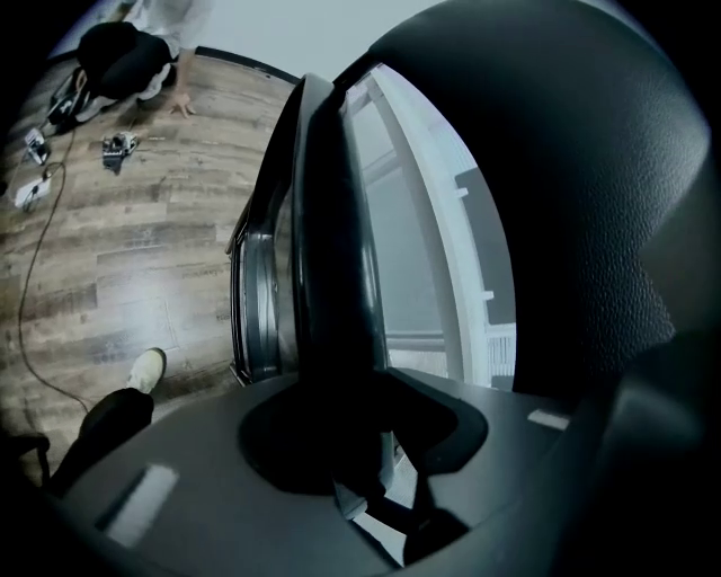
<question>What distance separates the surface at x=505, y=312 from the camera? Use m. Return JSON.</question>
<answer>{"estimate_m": 0.682}</answer>
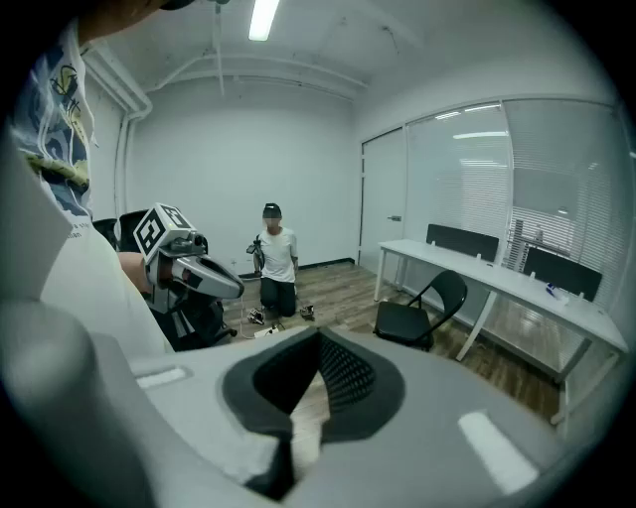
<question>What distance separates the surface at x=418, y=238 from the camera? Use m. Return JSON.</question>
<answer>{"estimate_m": 1.721}</answer>
